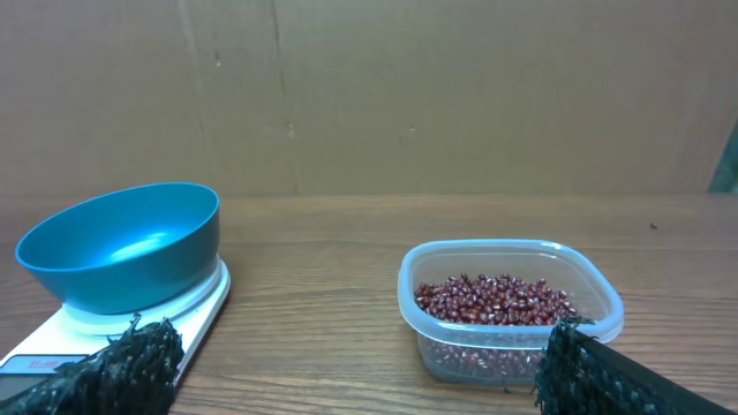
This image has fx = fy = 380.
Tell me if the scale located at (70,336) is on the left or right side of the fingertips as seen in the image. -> left
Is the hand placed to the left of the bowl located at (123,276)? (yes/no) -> no
